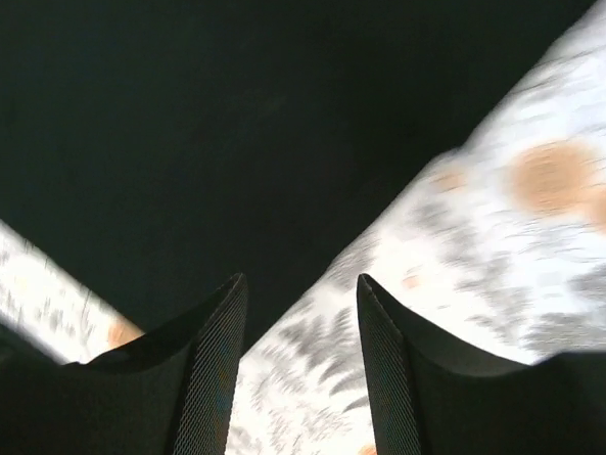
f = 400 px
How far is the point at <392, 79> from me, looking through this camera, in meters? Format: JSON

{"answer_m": 0.21}

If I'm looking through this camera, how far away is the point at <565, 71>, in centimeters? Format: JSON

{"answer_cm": 19}

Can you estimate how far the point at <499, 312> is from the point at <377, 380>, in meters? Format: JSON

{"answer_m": 0.17}

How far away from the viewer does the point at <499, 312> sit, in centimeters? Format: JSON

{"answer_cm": 24}

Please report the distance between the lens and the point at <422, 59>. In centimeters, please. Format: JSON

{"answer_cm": 20}

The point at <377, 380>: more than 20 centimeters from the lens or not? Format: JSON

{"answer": false}

